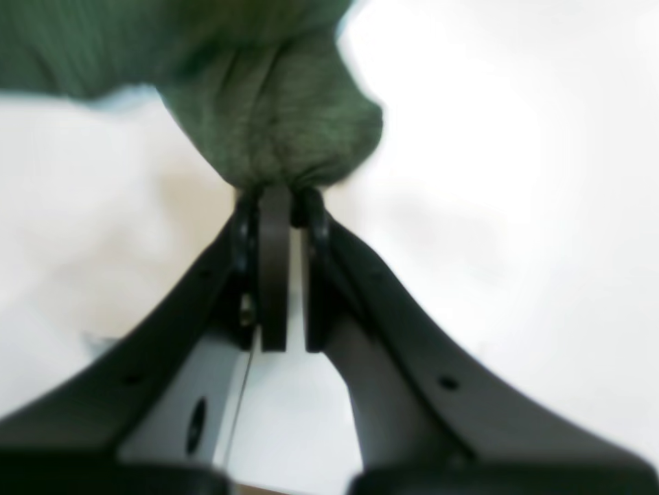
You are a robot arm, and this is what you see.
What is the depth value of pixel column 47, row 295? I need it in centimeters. approximately 15.4 cm
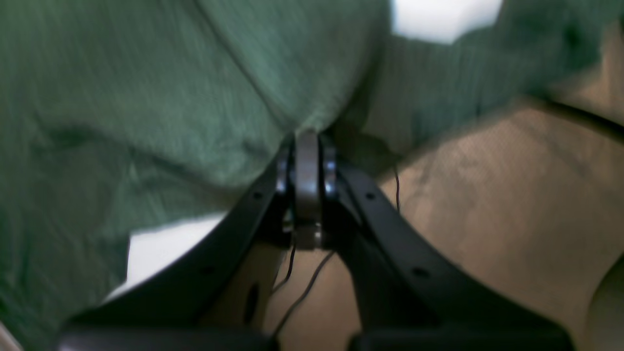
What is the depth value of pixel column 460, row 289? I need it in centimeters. approximately 5.2 cm
